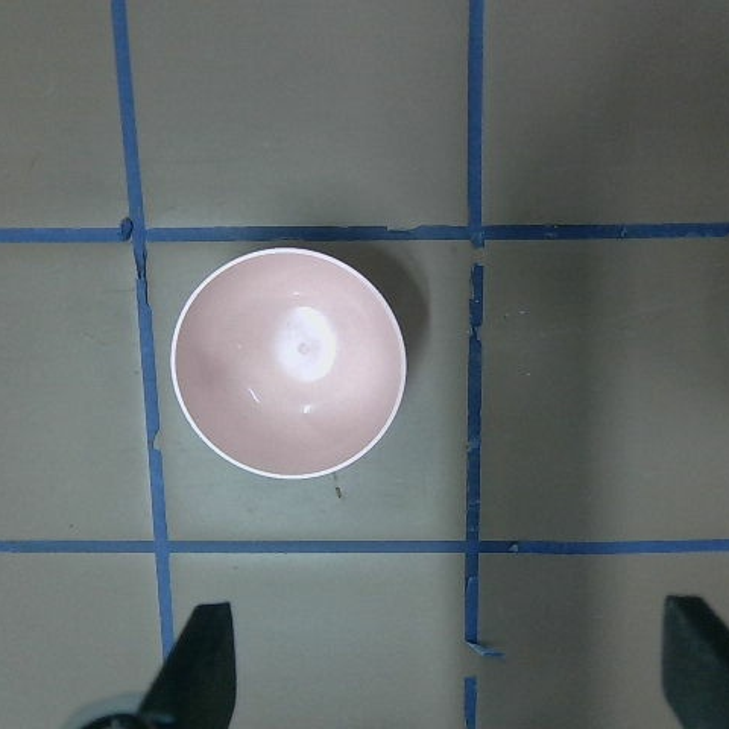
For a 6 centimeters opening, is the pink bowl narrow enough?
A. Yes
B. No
B
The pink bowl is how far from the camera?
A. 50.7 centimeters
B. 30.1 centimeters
A
